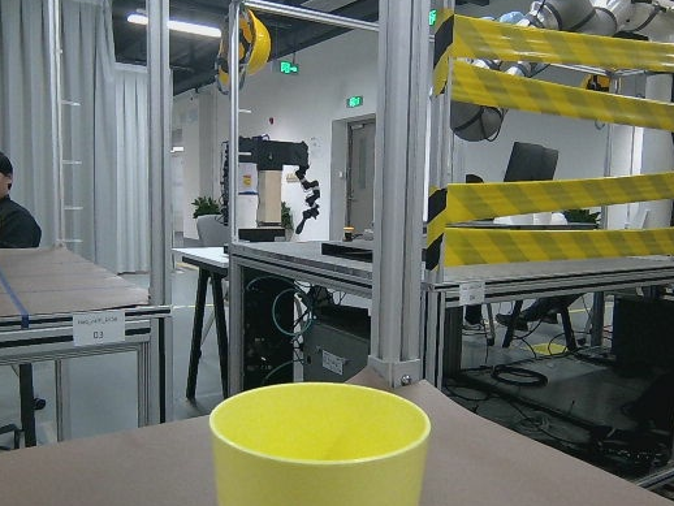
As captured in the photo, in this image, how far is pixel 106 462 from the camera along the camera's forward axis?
36.3cm

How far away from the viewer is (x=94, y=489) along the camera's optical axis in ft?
1.092

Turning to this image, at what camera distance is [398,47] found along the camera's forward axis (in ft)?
1.563

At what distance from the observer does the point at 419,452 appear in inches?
7.89

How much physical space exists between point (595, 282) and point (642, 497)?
4.522ft

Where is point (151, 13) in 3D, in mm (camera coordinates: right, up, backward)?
(-302, 390, -985)

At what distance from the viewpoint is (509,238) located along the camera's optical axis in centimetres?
151.2

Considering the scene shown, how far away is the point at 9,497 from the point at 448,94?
3.945 feet

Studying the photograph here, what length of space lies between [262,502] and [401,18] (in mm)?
396

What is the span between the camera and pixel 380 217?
0.500 metres

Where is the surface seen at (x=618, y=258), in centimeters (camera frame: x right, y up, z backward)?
(82.6, -1.6, -179.1)

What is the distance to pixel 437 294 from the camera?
136.1cm

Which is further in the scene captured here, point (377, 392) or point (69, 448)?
point (69, 448)

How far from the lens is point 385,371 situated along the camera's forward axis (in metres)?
0.498

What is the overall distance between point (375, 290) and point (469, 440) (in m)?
0.149

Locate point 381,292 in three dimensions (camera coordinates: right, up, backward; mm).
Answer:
(37, -33, -504)

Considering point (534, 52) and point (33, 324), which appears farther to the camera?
point (534, 52)

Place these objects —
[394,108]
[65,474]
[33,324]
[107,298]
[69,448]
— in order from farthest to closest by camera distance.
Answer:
[107,298] > [33,324] > [394,108] > [69,448] > [65,474]

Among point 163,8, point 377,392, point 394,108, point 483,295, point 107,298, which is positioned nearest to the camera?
point 377,392

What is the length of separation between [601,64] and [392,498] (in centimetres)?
171.2

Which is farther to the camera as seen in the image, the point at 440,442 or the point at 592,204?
the point at 592,204

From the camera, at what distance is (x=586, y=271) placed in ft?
5.322

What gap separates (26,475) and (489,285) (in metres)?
1.228
